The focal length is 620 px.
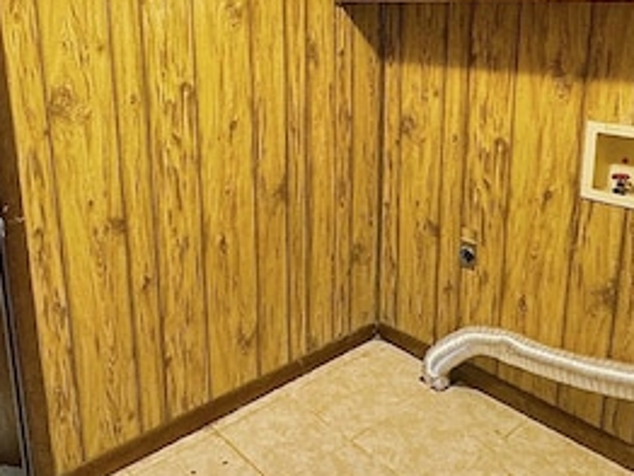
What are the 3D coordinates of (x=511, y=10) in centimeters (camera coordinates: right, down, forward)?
(63, -76, 202)

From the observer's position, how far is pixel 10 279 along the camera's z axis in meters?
1.68

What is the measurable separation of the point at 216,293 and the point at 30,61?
1.02 m

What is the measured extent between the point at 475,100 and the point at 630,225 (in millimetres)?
623

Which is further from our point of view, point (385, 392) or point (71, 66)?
point (385, 392)

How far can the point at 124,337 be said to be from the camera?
199 centimetres

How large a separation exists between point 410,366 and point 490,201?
80cm

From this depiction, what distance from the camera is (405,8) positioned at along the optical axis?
7.60ft

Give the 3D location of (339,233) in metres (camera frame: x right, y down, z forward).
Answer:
(0.08, -0.04, 2.56)

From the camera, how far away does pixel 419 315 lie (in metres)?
2.68

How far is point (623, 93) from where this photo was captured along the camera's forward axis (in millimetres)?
1869

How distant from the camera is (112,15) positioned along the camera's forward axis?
1.64 m

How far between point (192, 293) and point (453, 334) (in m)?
0.99

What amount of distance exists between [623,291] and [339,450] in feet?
3.40

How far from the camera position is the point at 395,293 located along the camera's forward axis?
9.03 feet

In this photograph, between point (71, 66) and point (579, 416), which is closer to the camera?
point (71, 66)

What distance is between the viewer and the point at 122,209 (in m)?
1.86

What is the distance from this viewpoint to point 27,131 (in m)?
1.58

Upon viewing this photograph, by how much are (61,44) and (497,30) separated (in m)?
1.40

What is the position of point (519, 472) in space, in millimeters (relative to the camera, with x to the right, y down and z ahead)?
(618, 712, 2191)
